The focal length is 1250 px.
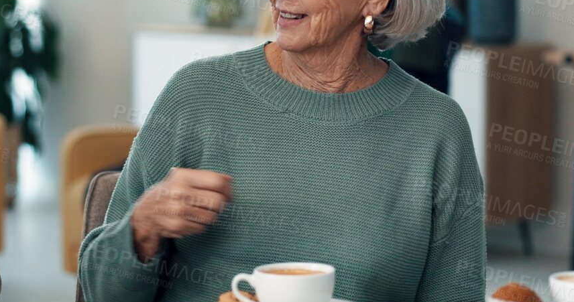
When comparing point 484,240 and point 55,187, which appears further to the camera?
point 55,187

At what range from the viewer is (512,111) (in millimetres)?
5180

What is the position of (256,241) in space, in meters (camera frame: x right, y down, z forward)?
(-0.04, 0.13, 1.83)

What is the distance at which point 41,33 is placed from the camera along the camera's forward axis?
20.3 ft

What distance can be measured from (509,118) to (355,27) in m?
3.29

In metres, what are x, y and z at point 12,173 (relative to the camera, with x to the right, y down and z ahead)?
(-1.38, 0.11, 6.27)

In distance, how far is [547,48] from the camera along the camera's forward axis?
5.36 meters

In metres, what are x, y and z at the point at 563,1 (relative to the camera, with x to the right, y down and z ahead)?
(1.18, -0.64, 5.33)

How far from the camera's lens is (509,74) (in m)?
5.15

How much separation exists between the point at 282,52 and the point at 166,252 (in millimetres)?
385

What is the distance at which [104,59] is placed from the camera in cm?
656

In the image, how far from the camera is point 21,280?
4.81 meters

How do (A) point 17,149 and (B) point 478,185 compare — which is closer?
(B) point 478,185

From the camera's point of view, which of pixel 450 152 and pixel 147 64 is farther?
pixel 147 64

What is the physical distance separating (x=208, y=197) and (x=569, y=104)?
4045mm

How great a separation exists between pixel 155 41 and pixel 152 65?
0.12m

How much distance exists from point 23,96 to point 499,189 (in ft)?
8.07

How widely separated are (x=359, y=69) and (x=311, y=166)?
0.66ft

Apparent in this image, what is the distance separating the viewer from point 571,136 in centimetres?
541

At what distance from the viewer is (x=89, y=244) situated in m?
1.77

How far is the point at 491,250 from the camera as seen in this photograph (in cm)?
558
